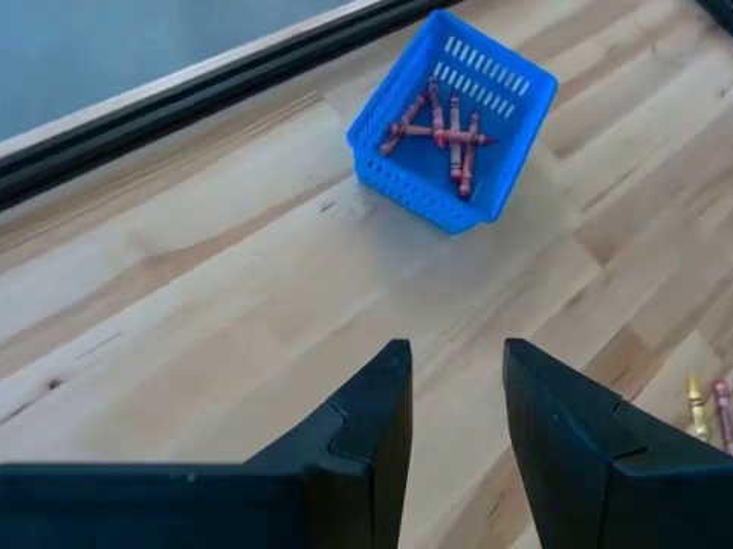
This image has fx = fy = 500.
- is pixel (x=29, y=409) behind pixel (x=518, y=92) depth-wise
(A) No (B) Yes
- (A) No
- Give me the depth of pixel (x=388, y=162).
(A) 33 centimetres (B) 67 centimetres
- (A) 33 centimetres
- Of the two, pixel (x=80, y=80) and pixel (x=510, y=35), which one is farther back?
(A) pixel (x=80, y=80) (B) pixel (x=510, y=35)
- (A) pixel (x=80, y=80)
